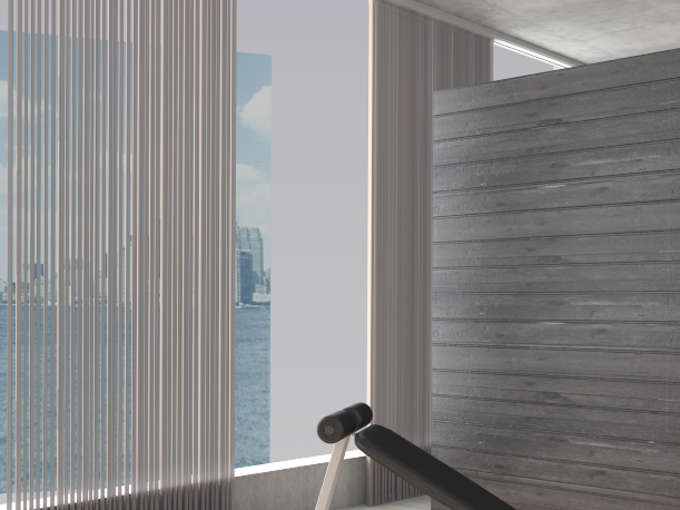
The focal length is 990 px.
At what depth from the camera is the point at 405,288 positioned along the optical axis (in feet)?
17.9

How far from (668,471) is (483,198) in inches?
60.4

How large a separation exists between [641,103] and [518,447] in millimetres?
1638

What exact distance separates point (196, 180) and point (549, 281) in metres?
1.65

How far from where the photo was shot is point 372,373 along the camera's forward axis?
207 inches

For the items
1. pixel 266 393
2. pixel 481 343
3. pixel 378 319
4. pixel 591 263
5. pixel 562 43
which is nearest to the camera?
pixel 591 263

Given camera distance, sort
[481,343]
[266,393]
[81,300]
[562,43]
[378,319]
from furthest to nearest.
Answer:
1. [266,393]
2. [562,43]
3. [378,319]
4. [481,343]
5. [81,300]

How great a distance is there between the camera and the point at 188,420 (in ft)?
14.5

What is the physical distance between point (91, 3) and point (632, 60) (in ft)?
7.40

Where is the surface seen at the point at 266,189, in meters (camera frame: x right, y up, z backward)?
(-2.52, 2.23, -34.59)

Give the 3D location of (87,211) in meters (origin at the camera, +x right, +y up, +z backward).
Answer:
(-1.01, 0.17, -4.07)

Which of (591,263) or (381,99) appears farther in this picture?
(381,99)

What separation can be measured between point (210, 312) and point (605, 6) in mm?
2851

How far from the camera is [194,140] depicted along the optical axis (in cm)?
452

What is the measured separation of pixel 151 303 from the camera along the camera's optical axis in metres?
4.27

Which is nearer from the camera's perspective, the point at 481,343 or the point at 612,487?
the point at 612,487

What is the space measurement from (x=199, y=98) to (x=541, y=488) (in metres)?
2.36

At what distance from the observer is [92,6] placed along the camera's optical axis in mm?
4126

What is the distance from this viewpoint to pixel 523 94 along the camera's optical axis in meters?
4.58

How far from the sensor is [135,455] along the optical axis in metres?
4.17

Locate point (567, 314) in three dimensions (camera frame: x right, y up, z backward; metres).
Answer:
(1.02, -0.27, -4.36)

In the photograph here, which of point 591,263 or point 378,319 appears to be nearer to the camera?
point 591,263

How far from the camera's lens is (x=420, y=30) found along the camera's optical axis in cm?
565
